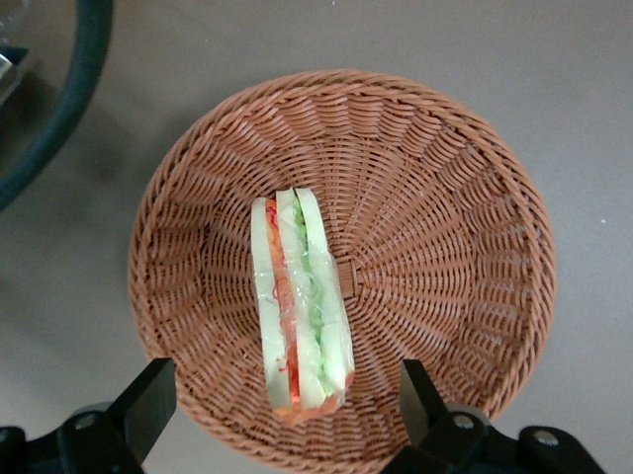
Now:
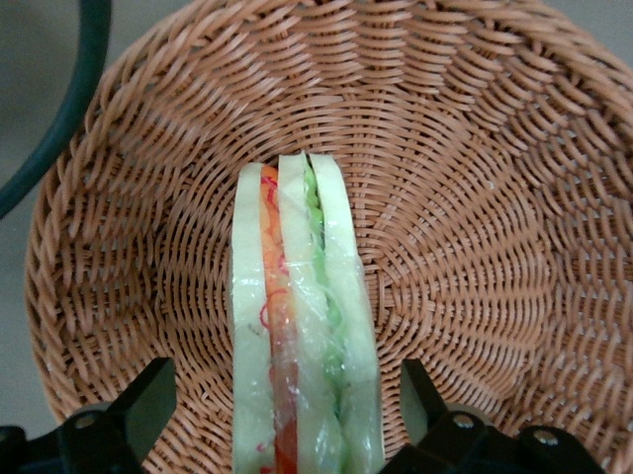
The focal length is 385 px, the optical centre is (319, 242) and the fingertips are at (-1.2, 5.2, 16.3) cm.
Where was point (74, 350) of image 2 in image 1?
[161, 328]
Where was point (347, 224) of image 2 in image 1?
[321, 233]
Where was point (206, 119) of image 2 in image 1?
[226, 172]
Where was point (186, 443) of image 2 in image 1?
[236, 387]
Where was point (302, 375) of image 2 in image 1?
[297, 321]
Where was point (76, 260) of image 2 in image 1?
[156, 272]
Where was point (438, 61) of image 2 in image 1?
[371, 120]
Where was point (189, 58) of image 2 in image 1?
[213, 141]
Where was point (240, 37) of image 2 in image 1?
[243, 123]
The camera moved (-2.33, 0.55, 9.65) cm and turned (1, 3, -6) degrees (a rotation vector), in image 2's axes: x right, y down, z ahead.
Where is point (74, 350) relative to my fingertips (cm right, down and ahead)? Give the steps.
Match in image 1: (161, 328)
Lens distortion: small
Without the rotation = (161, 328) rotated by (-1, -3, 6) degrees = (127, 319)
Shift in x = 127 - 74 = 53 px
Pixels from centre = 127 - 319 = -192 px
Depth = (focal length * move right - pixels from centre * move ahead) / shift = (385 * (-2.33) - (-192) * 9.65) / 53 = (-897.05 - (-1852.8)) / 53 = 955.75 / 53 = 18.0 cm
Right of the camera: about -11.6 cm
Down from the camera: about 5.1 cm
From the fingertips = (right, down, depth) - fingertips = (-11.6, 5.1, 18.0) - (-1.2, 5.2, 16.3) = (-10.4, -0.1, 1.7) cm
Between the fingers? no
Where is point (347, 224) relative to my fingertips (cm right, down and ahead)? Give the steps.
Match in image 1: (321, 233)
Lens distortion: small
Without the rotation = (321, 233) rotated by (-1, -3, 6) degrees = (301, 239)
Shift in x = 301 - 347 = -46 px
Pixels from centre = 301 - 319 = -18 px
Depth = (focal length * move right - pixels from centre * move ahead) / shift = (385 * (-2.33) - (-18) * 9.65) / (-46) = (-897.05 - (-173.7)) / (-46) = -723.35 / (-46) = 15.7 cm
Right of the camera = (x - centre x) * depth / focal length = (347 - 319) * 15.7 / 385 = 1.1 cm
Down from the camera = (y - centre y) * depth / focal length = (224 - 242) * 15.7 / 385 = -0.7 cm
From the fingertips = (right, down, depth) - fingertips = (1.1, -0.7, 15.7) - (-1.2, 5.2, 16.3) = (2.3, -5.9, -0.6) cm
Between the fingers? no
